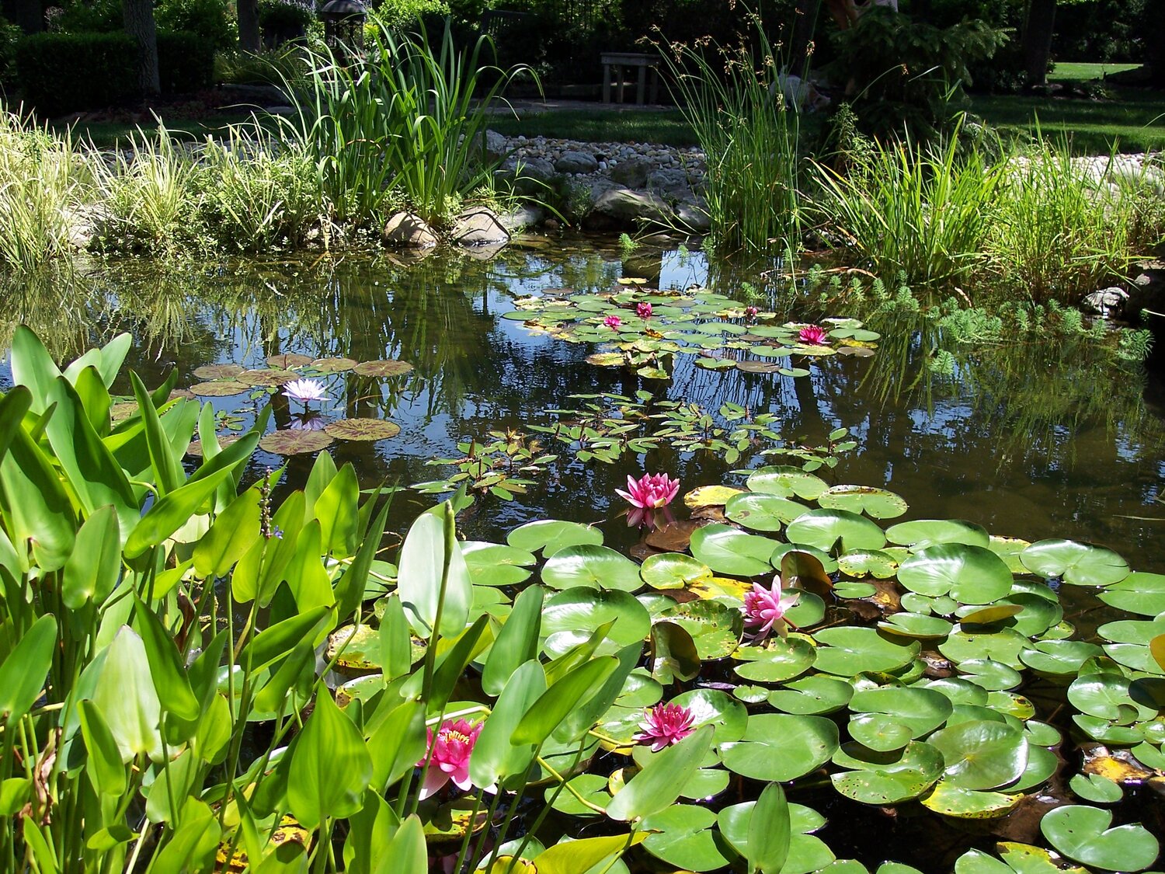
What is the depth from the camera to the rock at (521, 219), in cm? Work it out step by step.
Edges: (500, 224), (542, 211)
Real span parallel to the image plane ≈ 34.1 cm
Span in pixels = sqrt((542 - 500)^2 + (224 - 211)^2) = 44 px
Focal length ≈ 940 px
Distance from the camera = focal length * real span / span in pixels = 940 * 34.1 / 44 = 728.5 cm
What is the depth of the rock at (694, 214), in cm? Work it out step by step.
Edges: (677, 216), (710, 216)
Real span parallel to the image plane ≈ 25.6 cm
Span in pixels = 710 - 677 = 33 px
Distance from the camera = focal length * real span / span in pixels = 940 * 25.6 / 33 = 729.2 cm
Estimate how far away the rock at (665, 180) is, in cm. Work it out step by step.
Edges: (646, 184), (688, 182)
Real span parallel to the image plane ≈ 35.0 cm
Span in pixels = sqrt((688 - 646)^2 + (184 - 182)^2) = 42 px
Distance from the camera = focal length * real span / span in pixels = 940 * 35.0 / 42 = 783.3 cm
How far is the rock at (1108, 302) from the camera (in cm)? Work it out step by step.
Edges: (1119, 286), (1094, 313)
Real span parallel to the image plane ≈ 19.3 cm
Span in pixels = sqrt((1119 - 1094)^2 + (313 - 286)^2) = 37 px
Distance from the camera = focal length * real span / span in pixels = 940 * 19.3 / 37 = 490.3 cm
